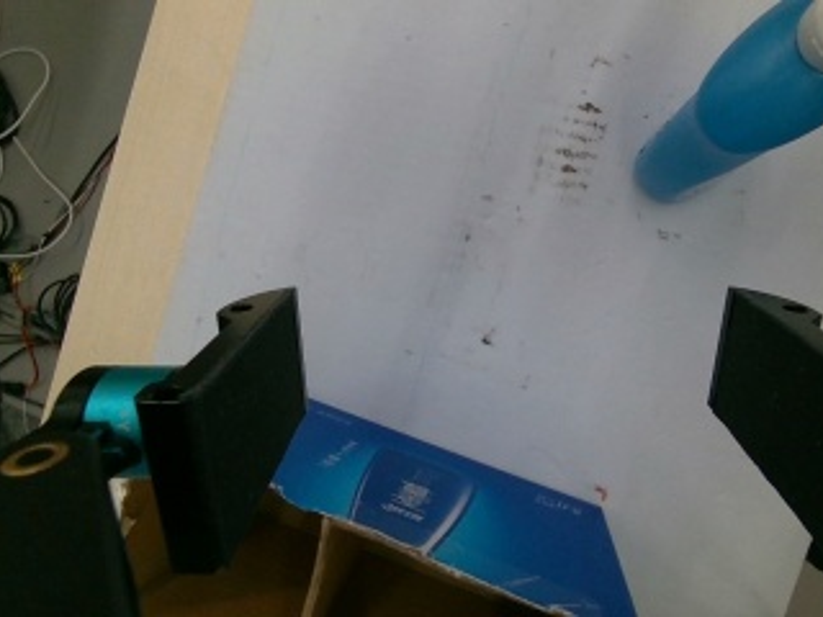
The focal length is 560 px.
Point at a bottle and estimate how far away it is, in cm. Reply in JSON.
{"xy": [813, 55], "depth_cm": 20.9}
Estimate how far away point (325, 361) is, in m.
0.421
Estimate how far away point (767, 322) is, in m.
0.092
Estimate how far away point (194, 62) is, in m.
0.447
